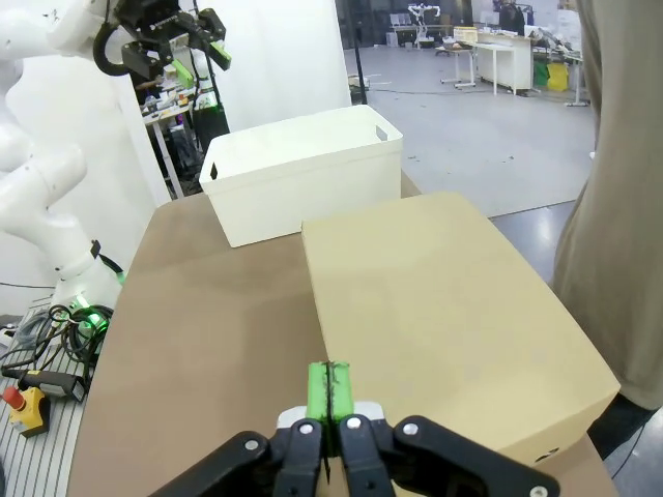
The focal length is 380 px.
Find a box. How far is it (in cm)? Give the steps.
Position in the image: (272, 176)
Edges: (208, 196), (400, 148)
Size in pixels = √((400 - 208)² + (196 - 148)²) = 198 px
Real size ≈ 33.1 cm
Depth = focal length × real size / size in pixels = 380 × 33.1 / 198 = 63.5 cm
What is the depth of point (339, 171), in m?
0.620
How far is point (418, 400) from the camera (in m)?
0.258
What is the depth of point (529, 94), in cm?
438.8
